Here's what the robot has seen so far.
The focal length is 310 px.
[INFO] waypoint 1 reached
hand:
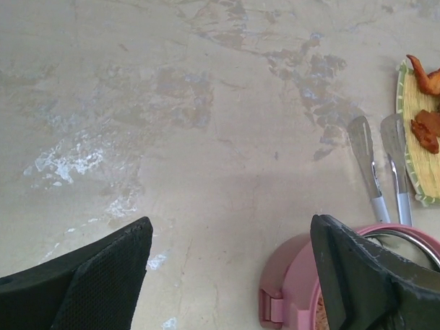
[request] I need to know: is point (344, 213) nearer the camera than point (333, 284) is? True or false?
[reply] False
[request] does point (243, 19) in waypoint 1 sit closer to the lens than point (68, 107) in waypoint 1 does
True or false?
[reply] False
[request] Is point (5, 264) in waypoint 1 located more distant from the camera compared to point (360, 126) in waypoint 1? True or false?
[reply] False
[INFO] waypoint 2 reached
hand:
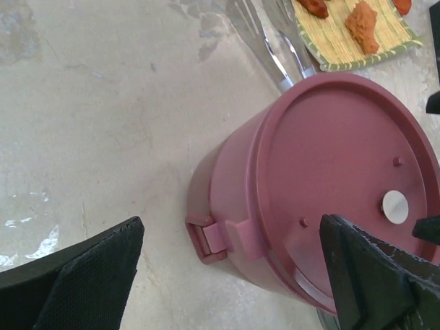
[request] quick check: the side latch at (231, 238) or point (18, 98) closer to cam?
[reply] side latch at (231, 238)
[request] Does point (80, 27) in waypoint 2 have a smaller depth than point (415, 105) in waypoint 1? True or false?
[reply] True
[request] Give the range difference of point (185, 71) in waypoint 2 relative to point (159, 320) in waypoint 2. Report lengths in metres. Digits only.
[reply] 0.056
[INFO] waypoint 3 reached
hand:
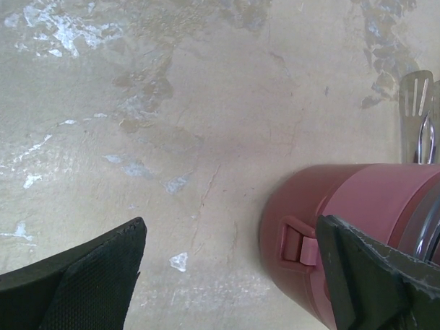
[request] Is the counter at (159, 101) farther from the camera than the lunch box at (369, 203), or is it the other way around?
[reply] counter
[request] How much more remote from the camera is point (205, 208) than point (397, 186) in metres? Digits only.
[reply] 0.111
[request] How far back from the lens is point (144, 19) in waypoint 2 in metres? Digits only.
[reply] 0.333
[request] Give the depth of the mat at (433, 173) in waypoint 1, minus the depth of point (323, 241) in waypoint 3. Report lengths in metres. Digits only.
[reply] 0.292
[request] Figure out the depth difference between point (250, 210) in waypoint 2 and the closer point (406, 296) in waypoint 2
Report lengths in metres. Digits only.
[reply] 0.088
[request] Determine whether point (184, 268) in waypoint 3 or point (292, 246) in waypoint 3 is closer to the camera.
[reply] point (292, 246) in waypoint 3
